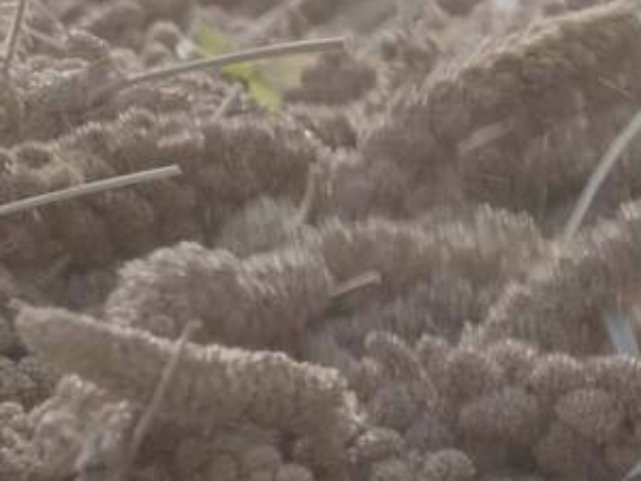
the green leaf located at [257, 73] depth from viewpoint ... 62.8 centimetres.
